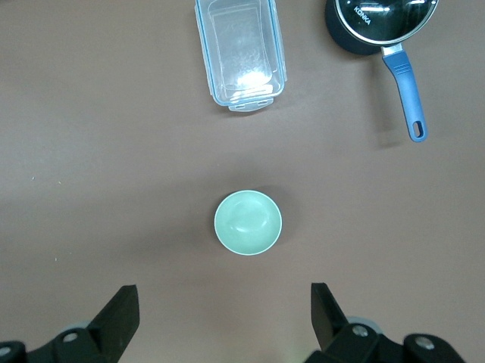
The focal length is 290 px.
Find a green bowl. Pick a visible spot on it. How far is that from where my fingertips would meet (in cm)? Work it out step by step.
Where the fingertips would meet: at (225, 289), depth ≈ 16.4 cm
Green bowl: at (248, 222), depth ≈ 62.2 cm
Forward = object depth − fingertip depth = 62.2 − 16.4 = 45.8 cm
Right of the fingertips ≈ 1.9 cm
Down from the fingertips ≈ 2.5 cm
Distance = √(forward² + right² + down²) = √(45.8² + 1.9² + 2.5²) = 45.9 cm
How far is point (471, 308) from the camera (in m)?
0.649
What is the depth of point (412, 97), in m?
0.490
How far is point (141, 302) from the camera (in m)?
0.667
